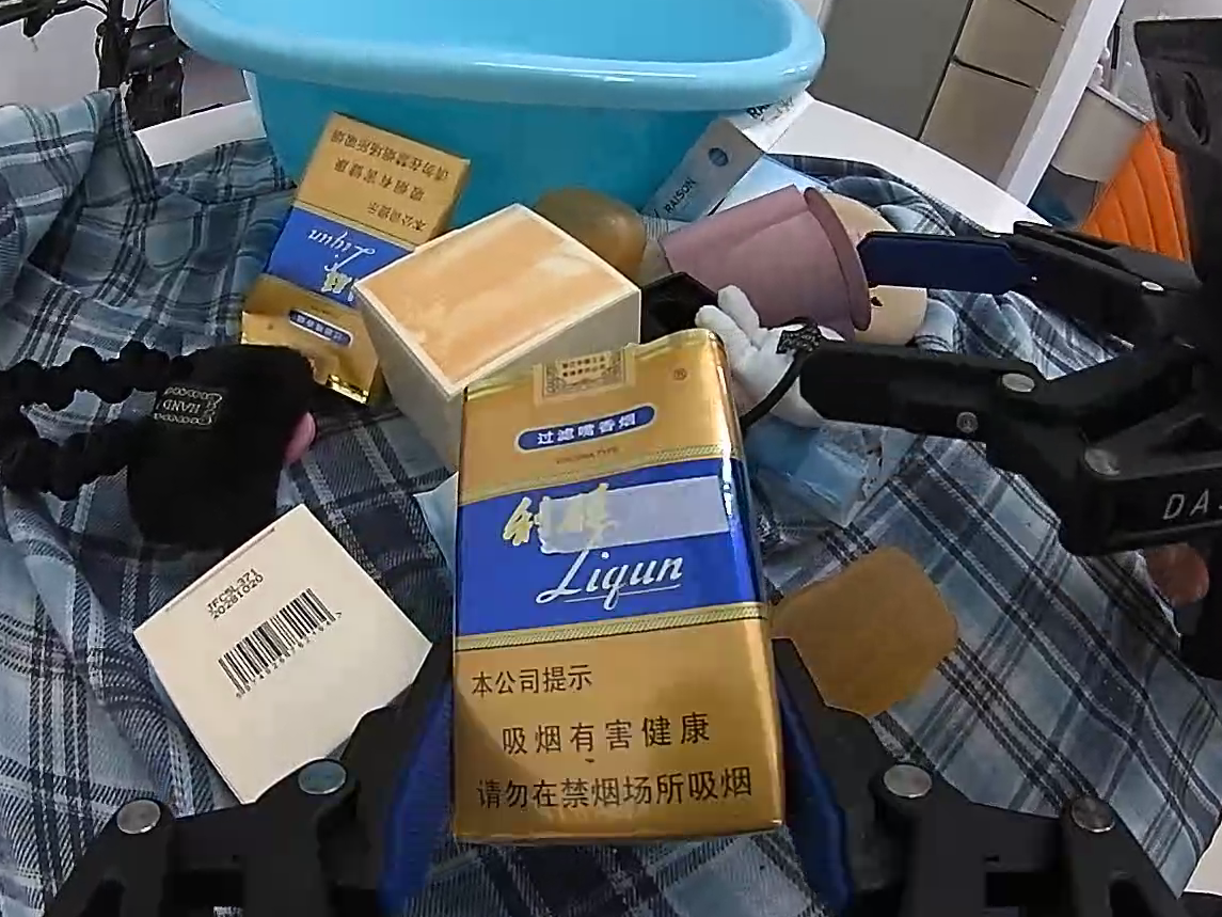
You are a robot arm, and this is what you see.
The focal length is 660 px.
Vertical direction of the gold-and-blue cigarette pack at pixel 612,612 from the light blue plastic basin at pixel 327,4 in the frame: down
To reach the gold-and-blue cigarette pack, the white label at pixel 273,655 would have to move horizontally in the image, toward the right.
Against the gold-and-blue cigarette pack, in depth from the camera, the light blue plastic basin at pixel 327,4 is farther.
With the light blue plastic basin at pixel 327,4 as the reference, the gold-and-blue cigarette pack lies to the right in the picture.
Against the light blue plastic basin at pixel 327,4, in depth from the camera, the white label is closer.
Along the image's vertical axis, the light blue plastic basin at pixel 327,4 is displaced from the white label in this direction: up.
